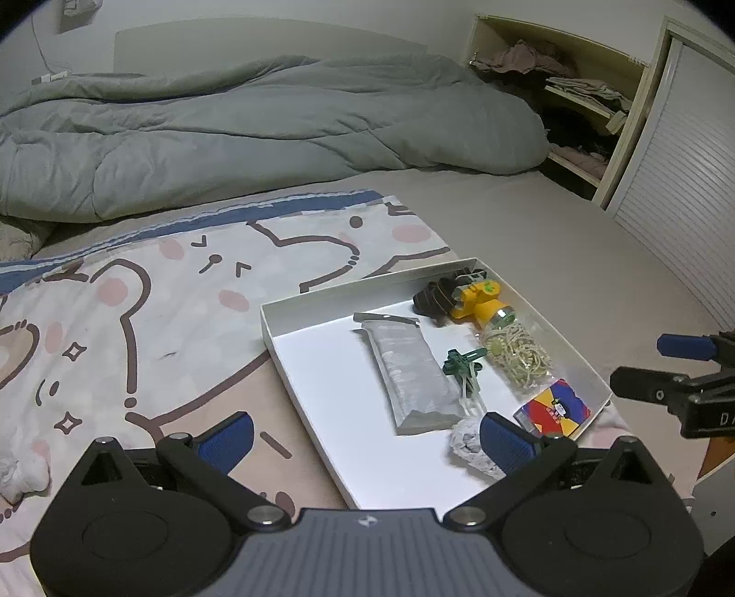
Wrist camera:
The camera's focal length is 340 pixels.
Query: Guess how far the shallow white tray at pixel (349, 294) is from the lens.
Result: Around 39 centimeters.
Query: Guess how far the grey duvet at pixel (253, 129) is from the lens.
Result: Around 58 centimeters.
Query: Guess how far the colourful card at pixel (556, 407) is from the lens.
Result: Around 33 centimeters.
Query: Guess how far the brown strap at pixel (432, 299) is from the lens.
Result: Around 41 centimeters.
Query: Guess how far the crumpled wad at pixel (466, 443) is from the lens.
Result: Around 28 centimeters.
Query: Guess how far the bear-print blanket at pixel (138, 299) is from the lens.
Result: Around 35 centimeters.
